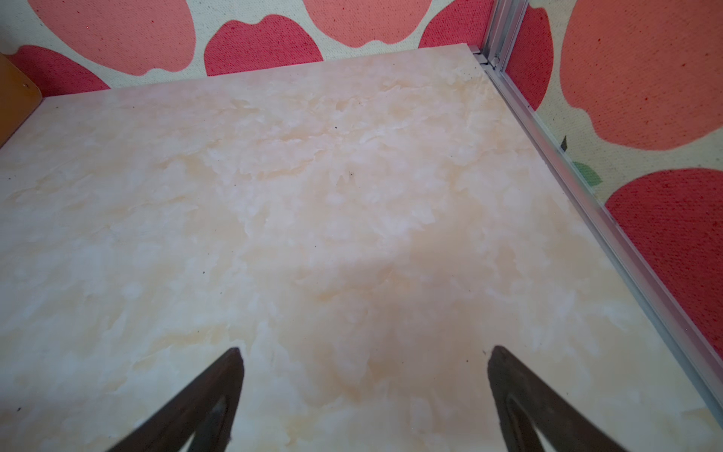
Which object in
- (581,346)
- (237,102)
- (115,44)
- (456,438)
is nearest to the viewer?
(456,438)

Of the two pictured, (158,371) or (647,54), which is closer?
(158,371)

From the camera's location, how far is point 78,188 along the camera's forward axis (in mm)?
260

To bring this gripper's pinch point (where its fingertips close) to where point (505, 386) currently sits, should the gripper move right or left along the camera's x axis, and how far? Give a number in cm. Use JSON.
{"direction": "right", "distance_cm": 4.5}

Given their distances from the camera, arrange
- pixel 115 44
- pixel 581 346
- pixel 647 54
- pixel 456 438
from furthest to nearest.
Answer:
pixel 115 44 → pixel 647 54 → pixel 581 346 → pixel 456 438

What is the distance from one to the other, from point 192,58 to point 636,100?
56.4cm

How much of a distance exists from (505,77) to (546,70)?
0.065 meters

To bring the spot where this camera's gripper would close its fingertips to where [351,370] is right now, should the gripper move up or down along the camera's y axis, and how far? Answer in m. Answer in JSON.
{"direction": "down", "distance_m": 0.041}

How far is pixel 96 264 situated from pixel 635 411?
1.287ft

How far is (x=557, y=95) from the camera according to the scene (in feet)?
1.091

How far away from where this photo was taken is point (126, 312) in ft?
0.624

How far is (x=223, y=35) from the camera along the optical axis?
373 millimetres

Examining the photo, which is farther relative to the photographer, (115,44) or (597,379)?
(115,44)

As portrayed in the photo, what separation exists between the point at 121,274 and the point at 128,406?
0.098 meters

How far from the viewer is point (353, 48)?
407 mm

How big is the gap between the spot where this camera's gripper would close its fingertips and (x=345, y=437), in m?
0.084

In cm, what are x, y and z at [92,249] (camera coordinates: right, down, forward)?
(-23.7, 2.5, 22.0)

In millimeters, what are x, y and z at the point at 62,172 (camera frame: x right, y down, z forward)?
(-327, -46, 274)

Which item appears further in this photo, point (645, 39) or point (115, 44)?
point (115, 44)

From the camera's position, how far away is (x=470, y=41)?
0.418m

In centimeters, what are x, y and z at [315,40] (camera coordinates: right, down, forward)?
(-7.4, -25.7, 39.1)

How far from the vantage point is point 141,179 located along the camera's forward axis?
0.263 m

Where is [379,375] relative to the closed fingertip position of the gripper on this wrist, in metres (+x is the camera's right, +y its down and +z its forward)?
(0.010, 0.042, 0.065)

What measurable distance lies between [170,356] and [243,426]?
7.0cm

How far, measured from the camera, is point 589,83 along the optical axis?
0.954 feet

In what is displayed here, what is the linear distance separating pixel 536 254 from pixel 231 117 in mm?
353

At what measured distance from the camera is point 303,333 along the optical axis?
17.6 cm
